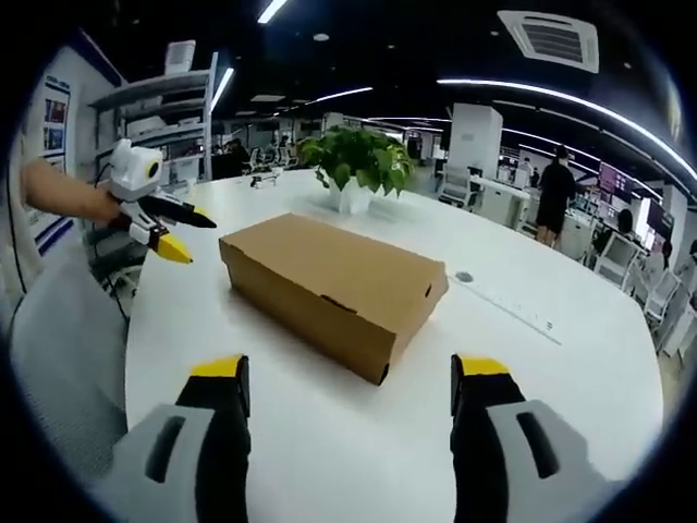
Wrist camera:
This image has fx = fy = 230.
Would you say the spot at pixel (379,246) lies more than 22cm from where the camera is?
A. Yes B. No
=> A
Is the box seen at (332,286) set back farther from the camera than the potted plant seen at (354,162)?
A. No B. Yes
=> A
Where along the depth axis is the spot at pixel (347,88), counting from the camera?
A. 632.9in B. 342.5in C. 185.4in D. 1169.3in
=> C
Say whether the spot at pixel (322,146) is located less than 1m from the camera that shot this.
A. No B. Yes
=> B
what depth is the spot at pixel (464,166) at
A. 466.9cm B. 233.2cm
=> A
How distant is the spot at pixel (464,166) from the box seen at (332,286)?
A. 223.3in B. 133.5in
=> A
